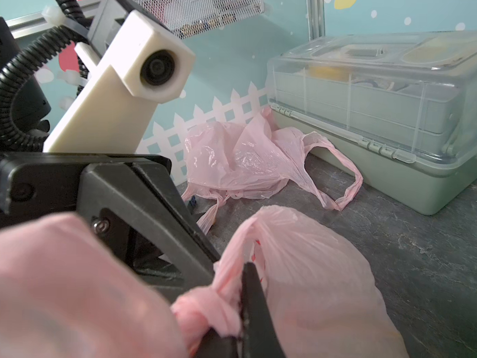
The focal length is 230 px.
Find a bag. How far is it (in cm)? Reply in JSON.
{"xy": [242, 160], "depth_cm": 54.5}
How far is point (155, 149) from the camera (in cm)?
64.6
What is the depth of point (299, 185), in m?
0.464
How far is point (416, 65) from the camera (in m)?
0.317
